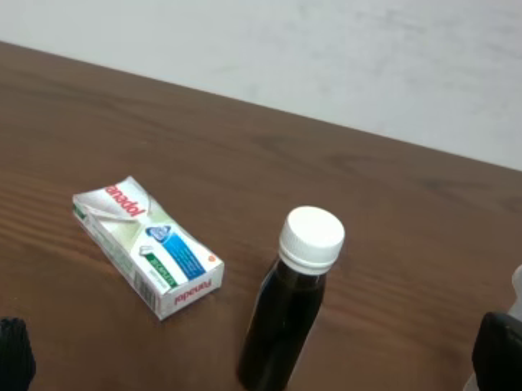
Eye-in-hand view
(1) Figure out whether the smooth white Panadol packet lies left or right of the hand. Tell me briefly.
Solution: The smooth white Panadol packet? left.
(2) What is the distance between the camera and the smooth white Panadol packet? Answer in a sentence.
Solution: Its depth is about 295 millimeters.
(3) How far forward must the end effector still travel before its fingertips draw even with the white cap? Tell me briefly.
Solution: 118 millimeters.
